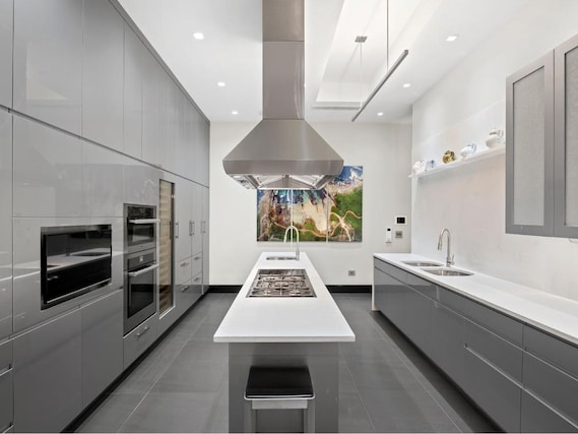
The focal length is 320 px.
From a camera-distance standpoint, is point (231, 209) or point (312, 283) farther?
point (231, 209)

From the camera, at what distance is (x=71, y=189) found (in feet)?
6.56

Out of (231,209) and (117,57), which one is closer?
(117,57)

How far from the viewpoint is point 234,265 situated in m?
5.94

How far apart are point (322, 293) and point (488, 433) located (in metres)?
1.39

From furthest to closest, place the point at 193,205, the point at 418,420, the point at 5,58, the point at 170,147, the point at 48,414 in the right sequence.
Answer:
the point at 193,205
the point at 170,147
the point at 418,420
the point at 48,414
the point at 5,58

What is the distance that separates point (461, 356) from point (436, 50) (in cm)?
293

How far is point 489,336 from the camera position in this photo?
6.78 feet

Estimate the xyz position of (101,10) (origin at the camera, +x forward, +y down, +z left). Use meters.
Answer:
(2.32, -1.51, 1.38)

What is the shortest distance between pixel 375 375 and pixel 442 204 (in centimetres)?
223

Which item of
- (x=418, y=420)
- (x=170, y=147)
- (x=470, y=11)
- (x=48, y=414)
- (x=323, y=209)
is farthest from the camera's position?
(x=323, y=209)

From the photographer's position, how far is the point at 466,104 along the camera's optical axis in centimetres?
344

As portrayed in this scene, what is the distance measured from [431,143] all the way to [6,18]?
4.31 m

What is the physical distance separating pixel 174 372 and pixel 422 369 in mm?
2330

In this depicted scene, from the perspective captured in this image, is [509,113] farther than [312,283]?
No

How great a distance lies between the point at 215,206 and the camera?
19.4 feet

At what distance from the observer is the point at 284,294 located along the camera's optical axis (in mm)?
2363

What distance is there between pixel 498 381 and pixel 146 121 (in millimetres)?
3529

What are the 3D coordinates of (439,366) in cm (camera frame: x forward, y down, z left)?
(279, 130, -131)

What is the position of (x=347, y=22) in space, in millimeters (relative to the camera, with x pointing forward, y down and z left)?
(3439, -2090, -633)

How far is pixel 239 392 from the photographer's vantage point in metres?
1.65

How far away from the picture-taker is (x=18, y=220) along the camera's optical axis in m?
1.58

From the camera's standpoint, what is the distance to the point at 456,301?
248 centimetres
